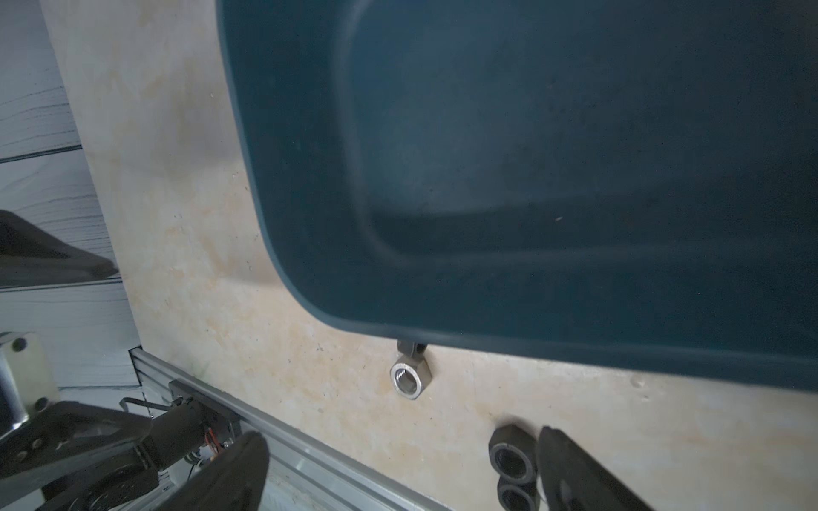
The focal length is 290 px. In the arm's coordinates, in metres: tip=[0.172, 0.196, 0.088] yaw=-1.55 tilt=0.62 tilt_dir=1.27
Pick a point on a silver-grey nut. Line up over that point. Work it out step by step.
Silver-grey nut: pixel (410, 373)
Spot straight below the gripper: (485, 335)
Error right in the picture ≈ -0.047 m
Error up in the picture ≈ -0.039 m
Picture right, in the arm's axes = (cos(yaw), sin(yaw)) = (cos(-1.55), sin(-1.55)) = (0.021, -1.000)
Picture up, in the arm's axes = (-sin(yaw), cos(yaw)) = (1.000, 0.021)
Move = error right × picture right + error up × picture up = -0.047 × (0.021, -1.000) + (-0.039) × (1.000, 0.021) = (-0.040, 0.046) m
Target = tip + move = (0.172, 0.196) + (-0.040, 0.046) = (0.132, 0.242) m
Length of the move = √((-0.040)² + 0.046²) = 0.061 m
Lined up already (within 0.02 m)? 0.061 ≥ 0.02, so no
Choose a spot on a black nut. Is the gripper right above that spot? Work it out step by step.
Black nut: pixel (512, 446)
Spot straight below the gripper: (485, 335)
Error right in the picture ≈ 0.022 m
Error up in the picture ≈ -0.050 m
Picture right, in the arm's axes = (cos(yaw), sin(yaw)) = (cos(-1.55), sin(-1.55)) = (0.021, -1.000)
Picture up, in the arm's axes = (-sin(yaw), cos(yaw)) = (1.000, 0.021)
Move = error right × picture right + error up × picture up = 0.022 × (0.021, -1.000) + (-0.050) × (1.000, 0.021) = (-0.050, -0.023) m
Target = tip + move = (0.172, 0.196) + (-0.050, -0.023) = (0.122, 0.173) m
Length of the move = √((-0.050)² + (-0.023)²) = 0.055 m
Lined up (within 0.02 m)? 0.055 ≥ 0.02, so no
